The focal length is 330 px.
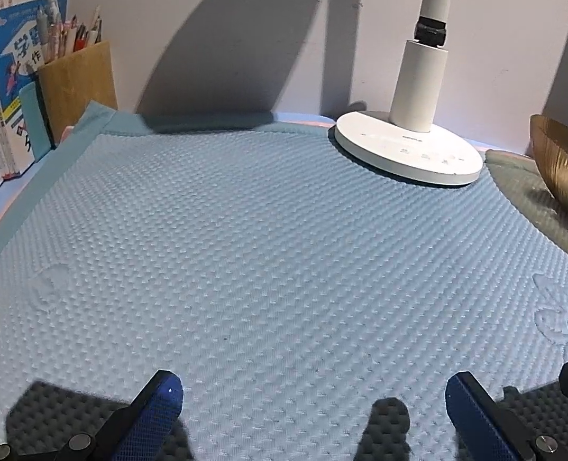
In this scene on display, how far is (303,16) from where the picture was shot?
1.045ft

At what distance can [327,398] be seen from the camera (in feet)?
0.39

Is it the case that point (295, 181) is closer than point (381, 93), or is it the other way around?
point (295, 181)

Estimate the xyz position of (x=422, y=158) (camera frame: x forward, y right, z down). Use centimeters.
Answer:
(26.3, 11.9, -6.7)

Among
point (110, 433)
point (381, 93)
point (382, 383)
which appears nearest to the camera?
point (110, 433)

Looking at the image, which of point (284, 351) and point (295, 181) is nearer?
point (284, 351)

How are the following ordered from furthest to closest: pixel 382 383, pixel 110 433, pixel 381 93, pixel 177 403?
1. pixel 381 93
2. pixel 382 383
3. pixel 177 403
4. pixel 110 433

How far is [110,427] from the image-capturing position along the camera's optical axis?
6.6cm

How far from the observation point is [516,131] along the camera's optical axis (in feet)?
1.22

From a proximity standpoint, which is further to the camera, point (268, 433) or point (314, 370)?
point (314, 370)

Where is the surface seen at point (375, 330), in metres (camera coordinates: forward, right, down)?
(0.146, 0.044, 0.048)

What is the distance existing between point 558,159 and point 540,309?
0.16 meters

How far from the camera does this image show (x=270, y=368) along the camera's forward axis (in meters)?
0.13

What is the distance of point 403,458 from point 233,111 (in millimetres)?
390

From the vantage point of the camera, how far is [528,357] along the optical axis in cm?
13.1

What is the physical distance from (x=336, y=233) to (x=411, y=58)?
219mm

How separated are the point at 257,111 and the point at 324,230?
256 mm

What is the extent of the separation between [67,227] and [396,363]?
0.23 metres

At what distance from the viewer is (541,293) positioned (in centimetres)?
16.7

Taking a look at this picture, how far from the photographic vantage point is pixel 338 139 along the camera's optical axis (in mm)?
297

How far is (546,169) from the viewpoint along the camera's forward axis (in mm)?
245

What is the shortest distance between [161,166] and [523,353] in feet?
0.96

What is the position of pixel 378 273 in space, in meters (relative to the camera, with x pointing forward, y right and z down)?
(0.176, 0.053, 0.023)
